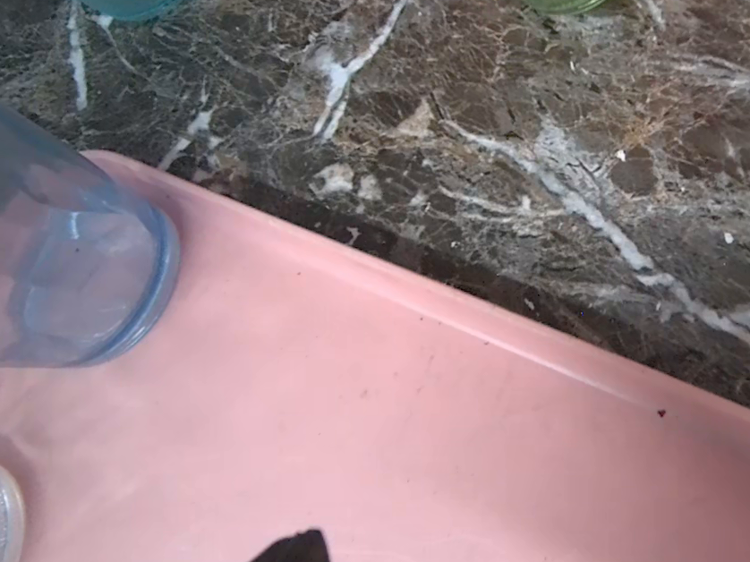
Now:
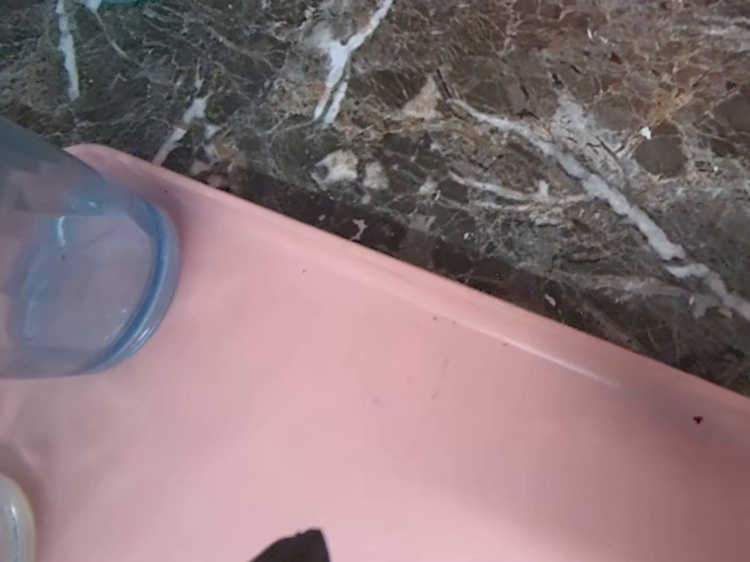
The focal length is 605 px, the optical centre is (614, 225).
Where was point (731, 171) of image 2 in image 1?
[696, 191]
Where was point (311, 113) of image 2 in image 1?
[310, 128]
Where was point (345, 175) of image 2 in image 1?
[341, 186]
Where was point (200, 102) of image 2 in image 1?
[205, 115]
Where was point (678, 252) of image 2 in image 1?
[647, 263]
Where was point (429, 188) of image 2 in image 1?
[419, 200]
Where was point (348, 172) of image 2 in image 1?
[344, 183]
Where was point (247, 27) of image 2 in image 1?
[253, 48]
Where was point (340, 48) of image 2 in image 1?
[340, 70]
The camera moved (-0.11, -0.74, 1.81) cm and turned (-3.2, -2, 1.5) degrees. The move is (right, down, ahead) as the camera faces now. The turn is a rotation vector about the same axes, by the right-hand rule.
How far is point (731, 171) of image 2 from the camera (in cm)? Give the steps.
In image 1: (696, 191)
Lens distortion: small
Corrected for the turn = (696, 191) rotated by (3.2, 2, -1.5) degrees = (717, 154)
Disparity in y = 154 - 171 = -17 px
Pixels from centre = 154 - 225 = -71 px
Depth = (focal length * move down - pixels from centre * move ahead) / disparity = (605 * (-0.74) - (-71) * 1.81) / (-17) = (-447.7 - (-128.51)) / (-17) = -319.19 / (-17) = 18.8 cm
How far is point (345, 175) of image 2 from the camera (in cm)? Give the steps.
In image 1: (341, 186)
Lens distortion: small
Corrected for the turn = (341, 186) rotated by (3.2, 2, -1.5) degrees = (363, 160)
Disparity in x = 363 - 345 = 18 px
Pixels from centre = 363 - 614 = -251 px
Depth = (focal length * move right - pixels from centre * move ahead) / disparity = (605 * (-0.11) - (-251) * 1.81) / 18 = (-66.55 - (-454.31)) / 18 = 387.76 / 18 = 21.5 cm
